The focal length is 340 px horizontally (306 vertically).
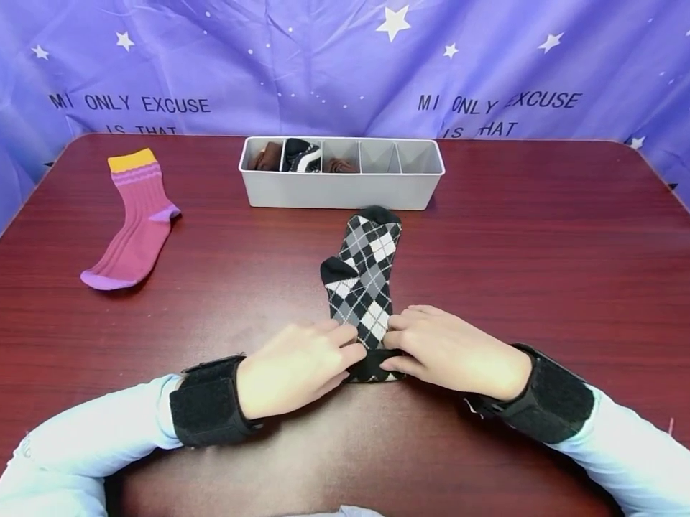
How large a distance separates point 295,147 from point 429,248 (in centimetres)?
25.2

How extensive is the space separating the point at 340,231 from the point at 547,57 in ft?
1.347

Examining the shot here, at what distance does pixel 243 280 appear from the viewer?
0.426m

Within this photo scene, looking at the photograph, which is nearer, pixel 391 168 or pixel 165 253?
pixel 165 253

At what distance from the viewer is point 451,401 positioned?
363mm

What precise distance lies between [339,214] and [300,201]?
6.3 centimetres

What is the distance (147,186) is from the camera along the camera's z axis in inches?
19.80

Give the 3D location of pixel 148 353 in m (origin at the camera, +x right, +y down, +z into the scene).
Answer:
(-0.221, 0.119, 0.360)

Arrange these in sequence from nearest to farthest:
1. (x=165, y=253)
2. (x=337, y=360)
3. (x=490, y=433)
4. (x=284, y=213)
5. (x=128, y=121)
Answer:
(x=337, y=360), (x=490, y=433), (x=165, y=253), (x=284, y=213), (x=128, y=121)

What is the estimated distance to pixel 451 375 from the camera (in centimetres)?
29.1

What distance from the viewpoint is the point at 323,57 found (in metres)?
0.481

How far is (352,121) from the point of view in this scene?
1.937 ft

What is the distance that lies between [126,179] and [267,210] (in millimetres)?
236

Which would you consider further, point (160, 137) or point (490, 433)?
point (160, 137)

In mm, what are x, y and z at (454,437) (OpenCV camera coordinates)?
(106, 195, 344)

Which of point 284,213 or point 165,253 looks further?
point 284,213

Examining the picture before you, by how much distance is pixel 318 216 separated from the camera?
0.497 m

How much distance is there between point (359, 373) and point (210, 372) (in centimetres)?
15.7

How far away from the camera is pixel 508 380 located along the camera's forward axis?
0.274 metres

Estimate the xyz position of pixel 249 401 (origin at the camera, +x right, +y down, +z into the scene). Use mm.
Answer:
(-72, 120, 248)

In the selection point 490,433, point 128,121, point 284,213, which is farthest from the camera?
point 128,121

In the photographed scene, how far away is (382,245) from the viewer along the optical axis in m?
0.471

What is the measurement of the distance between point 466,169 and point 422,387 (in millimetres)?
420
